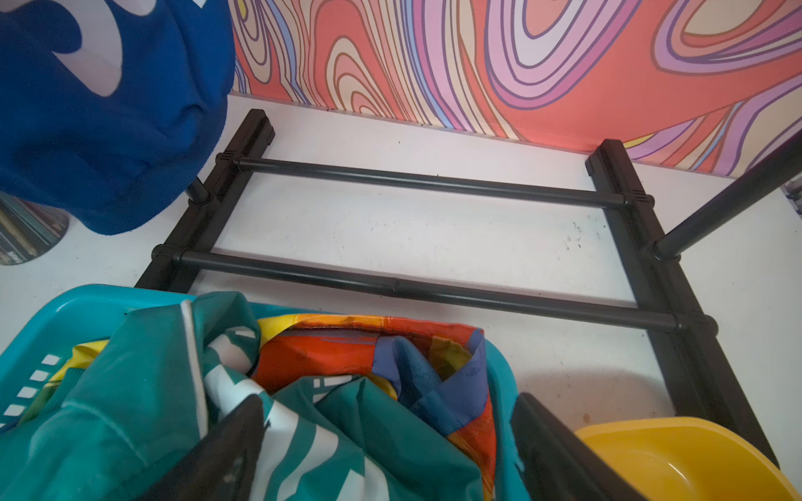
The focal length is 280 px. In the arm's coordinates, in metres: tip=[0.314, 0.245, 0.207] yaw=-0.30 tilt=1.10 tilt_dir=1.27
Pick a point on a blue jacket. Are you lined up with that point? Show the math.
Blue jacket: at (118, 72)
Spot straight below the gripper: (388, 435)
Error right in the picture ~ -0.200 m
Error up in the picture ~ 0.204 m
Picture right, in the arm's axes = (cos(yaw), sin(yaw)) = (cos(-0.30), sin(-0.30)) = (0.955, -0.296)
Picture up, in the arm's axes = (-sin(yaw), cos(yaw)) = (0.296, 0.955)
Move = error right * picture right + error up * picture up = -0.200 * (0.955, -0.296) + 0.204 * (0.296, 0.955) = (-0.131, 0.254) m
Target = tip + move = (0.314, 0.245) + (-0.131, 0.254) = (0.183, 0.499) m
Distance to move = sqrt((-0.131)**2 + 0.254**2) = 0.286 m
Lined up (within 0.02 m)? 0.286 >= 0.02, so no
